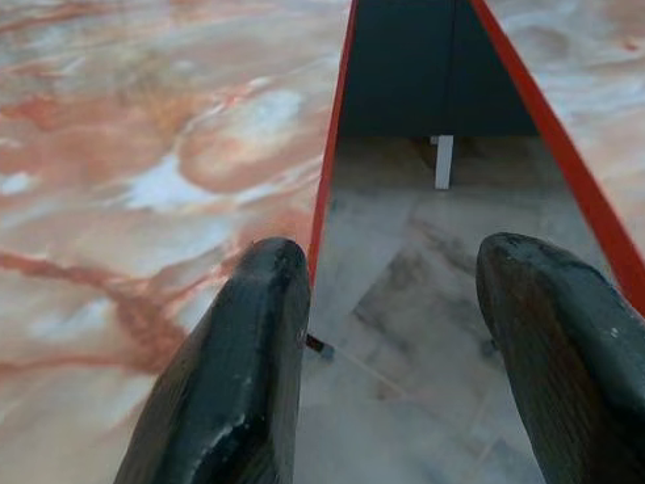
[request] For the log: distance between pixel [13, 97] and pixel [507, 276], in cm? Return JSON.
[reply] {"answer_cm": 33.0}
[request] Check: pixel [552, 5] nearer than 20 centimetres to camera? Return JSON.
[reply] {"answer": false}
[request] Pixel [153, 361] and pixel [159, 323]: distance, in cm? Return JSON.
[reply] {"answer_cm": 1.4}
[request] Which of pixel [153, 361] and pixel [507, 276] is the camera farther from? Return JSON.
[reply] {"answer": "pixel [153, 361]"}
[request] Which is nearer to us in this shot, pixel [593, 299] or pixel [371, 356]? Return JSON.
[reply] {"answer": "pixel [593, 299]"}
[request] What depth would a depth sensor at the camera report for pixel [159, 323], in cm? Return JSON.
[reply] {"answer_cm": 16.4}
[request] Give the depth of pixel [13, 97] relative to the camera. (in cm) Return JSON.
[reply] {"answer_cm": 31.8}
